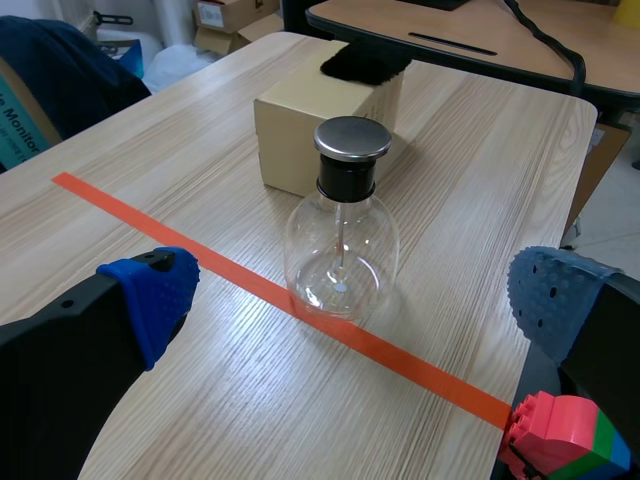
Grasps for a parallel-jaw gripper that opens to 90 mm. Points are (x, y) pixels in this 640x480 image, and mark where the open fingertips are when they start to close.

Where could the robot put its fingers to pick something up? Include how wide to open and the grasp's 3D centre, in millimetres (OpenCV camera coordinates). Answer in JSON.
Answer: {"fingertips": [[300, 192], [402, 161]], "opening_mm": 78, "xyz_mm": [21, -48, 267]}

